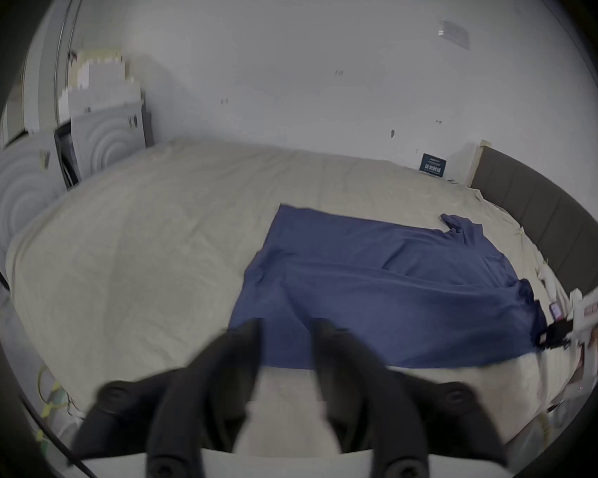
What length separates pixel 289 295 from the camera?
0.258 m

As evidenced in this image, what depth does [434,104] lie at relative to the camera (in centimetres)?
77.6

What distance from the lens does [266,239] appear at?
343 millimetres

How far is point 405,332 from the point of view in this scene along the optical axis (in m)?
0.229

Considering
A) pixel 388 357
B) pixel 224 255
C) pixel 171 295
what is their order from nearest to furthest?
pixel 388 357 < pixel 171 295 < pixel 224 255

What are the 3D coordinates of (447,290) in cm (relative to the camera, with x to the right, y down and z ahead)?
(26.2, 9.2, 28.3)

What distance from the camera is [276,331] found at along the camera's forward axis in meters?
0.217

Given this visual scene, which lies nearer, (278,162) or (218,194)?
(218,194)

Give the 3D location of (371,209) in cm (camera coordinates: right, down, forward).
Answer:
(18.4, -7.3, 48.5)

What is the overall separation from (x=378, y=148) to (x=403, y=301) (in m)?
0.988

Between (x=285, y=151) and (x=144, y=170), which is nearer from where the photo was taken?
(x=144, y=170)

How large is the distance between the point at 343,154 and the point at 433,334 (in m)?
1.026

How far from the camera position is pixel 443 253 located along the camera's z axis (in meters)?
0.367

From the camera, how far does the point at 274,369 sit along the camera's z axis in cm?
18.3

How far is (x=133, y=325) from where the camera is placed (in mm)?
178

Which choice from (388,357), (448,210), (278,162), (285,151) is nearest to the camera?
(388,357)

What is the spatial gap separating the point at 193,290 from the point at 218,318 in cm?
5.7

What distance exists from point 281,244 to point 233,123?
1026 mm

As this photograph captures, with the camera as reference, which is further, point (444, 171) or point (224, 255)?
point (444, 171)

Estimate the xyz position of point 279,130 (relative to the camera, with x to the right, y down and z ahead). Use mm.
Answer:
(-102, -608, 1012)

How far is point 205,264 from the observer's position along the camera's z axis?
0.281 metres

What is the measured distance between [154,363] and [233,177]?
0.514m

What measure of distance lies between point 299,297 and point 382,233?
241mm
